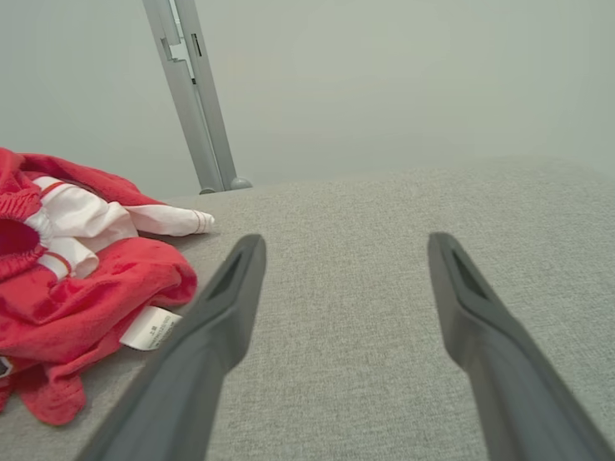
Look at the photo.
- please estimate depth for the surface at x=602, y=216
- 33.6 centimeters
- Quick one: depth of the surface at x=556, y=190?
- 38.1 centimeters
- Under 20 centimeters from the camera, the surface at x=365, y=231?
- no
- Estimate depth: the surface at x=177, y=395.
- 6.8 centimeters
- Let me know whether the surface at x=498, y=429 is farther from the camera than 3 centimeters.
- yes
